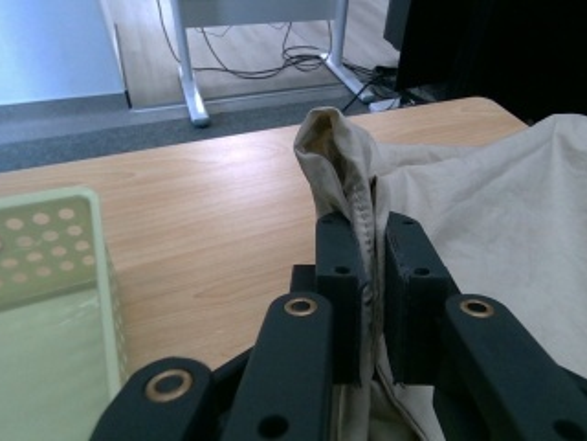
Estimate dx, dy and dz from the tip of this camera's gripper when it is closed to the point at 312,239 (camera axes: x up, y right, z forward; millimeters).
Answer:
(-10, -2, 255)

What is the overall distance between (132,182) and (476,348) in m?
0.413

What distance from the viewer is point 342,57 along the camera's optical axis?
2.058 metres

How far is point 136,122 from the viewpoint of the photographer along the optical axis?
1.676 metres

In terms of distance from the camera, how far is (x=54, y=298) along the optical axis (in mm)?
316

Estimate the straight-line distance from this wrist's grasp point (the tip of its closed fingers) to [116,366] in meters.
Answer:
0.148

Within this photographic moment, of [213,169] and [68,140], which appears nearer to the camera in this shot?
[213,169]

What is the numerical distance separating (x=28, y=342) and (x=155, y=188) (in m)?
0.176

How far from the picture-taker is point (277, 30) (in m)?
2.447

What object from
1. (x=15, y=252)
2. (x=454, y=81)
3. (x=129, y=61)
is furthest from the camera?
(x=129, y=61)

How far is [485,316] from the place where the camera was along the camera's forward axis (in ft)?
0.216

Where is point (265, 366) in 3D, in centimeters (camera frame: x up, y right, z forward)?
(-2.1, -0.4, 5.8)

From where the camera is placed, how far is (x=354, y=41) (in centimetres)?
239.0

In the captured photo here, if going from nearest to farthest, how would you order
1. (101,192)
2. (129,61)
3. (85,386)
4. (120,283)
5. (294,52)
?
(85,386), (120,283), (101,192), (129,61), (294,52)

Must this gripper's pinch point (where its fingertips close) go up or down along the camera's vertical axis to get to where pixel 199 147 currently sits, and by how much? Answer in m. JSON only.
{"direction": "up", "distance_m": 0.090}

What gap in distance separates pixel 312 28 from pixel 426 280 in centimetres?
267.4

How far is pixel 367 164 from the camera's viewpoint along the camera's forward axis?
0.381 ft

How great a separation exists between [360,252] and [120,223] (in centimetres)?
33.6

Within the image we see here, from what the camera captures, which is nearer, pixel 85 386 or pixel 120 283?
pixel 85 386

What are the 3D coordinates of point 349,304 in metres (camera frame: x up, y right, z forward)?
(-0.017, 0.011, 0.078)

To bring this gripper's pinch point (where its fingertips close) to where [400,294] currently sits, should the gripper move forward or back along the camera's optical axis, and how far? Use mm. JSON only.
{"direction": "back", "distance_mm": 35}

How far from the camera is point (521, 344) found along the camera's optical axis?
0.058 m

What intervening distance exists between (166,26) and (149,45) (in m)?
0.226

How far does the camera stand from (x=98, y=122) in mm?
1661

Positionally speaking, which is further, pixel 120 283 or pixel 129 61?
pixel 129 61

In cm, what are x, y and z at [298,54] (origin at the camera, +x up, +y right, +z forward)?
(92.3, 3.0, 221.6)

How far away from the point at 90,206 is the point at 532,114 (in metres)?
1.521
